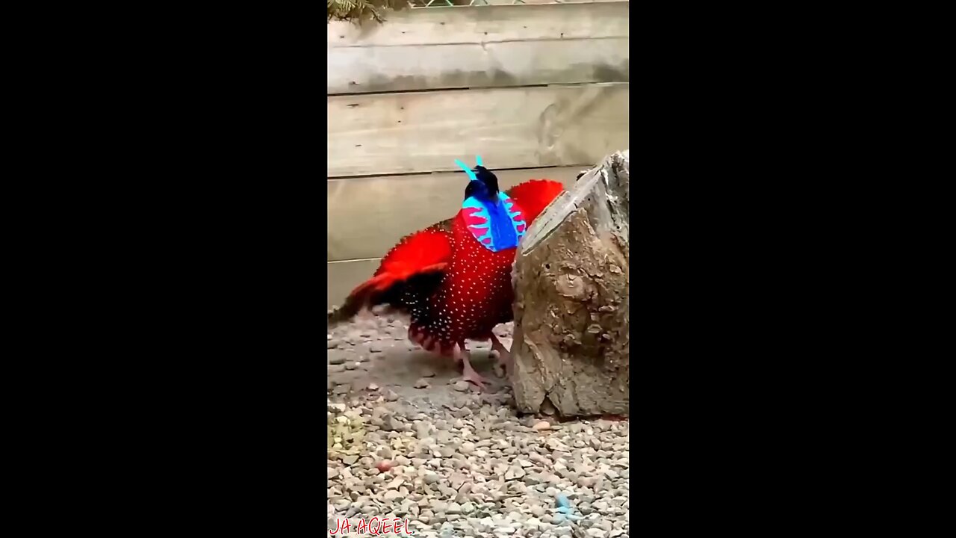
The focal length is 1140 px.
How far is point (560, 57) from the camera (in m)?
2.319
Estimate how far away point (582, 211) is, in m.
2.247
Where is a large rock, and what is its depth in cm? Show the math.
Location: (576, 299)
Opposite edges: (562, 414), (606, 157)
Apparent span = √((606 - 562)² + (414 - 157)²) = 261 px
Physical span ≈ 52.0 cm
Distance from the camera = focal length · physical span / apparent span = 1140 · 52.0 / 261 = 227.1 cm
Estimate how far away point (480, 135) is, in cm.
232.0
